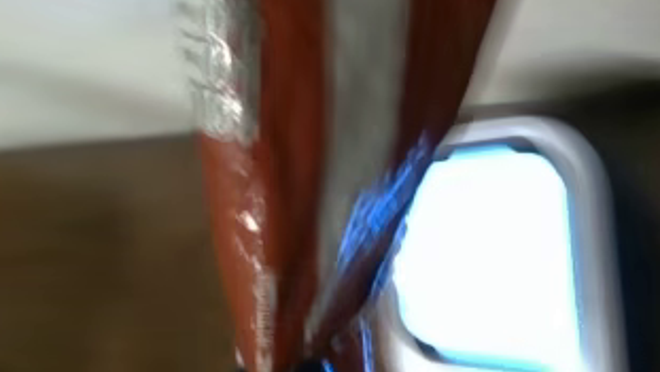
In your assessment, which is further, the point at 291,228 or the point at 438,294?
the point at 438,294

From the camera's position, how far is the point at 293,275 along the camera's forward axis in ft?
0.257

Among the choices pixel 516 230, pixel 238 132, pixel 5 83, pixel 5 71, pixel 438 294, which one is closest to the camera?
pixel 238 132

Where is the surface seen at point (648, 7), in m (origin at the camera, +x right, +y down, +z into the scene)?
(0.116, -0.066, 0.263)

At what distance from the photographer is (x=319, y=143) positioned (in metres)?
0.078

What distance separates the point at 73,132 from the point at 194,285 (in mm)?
245

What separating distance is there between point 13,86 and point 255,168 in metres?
0.521

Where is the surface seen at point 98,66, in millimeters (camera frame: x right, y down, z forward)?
(-156, -80, 449)

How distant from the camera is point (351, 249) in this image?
0.271 ft

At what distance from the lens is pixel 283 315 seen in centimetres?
7.8

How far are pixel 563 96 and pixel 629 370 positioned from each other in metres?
0.129

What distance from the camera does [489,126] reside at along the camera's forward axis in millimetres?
267

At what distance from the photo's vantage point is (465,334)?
271 millimetres

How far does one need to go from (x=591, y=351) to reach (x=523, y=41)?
0.133 meters

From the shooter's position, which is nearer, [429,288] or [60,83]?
[429,288]

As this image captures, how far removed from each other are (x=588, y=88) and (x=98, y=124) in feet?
1.380

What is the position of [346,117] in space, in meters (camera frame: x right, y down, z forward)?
(0.002, -0.008, 0.080)

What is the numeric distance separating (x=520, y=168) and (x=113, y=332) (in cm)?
39.7

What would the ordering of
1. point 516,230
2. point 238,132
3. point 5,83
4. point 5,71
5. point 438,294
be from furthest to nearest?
point 5,83 → point 5,71 → point 438,294 → point 516,230 → point 238,132

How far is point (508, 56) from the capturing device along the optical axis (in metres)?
0.319

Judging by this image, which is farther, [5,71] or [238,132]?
[5,71]

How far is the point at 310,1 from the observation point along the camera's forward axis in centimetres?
7.7

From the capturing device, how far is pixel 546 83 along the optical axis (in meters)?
0.337
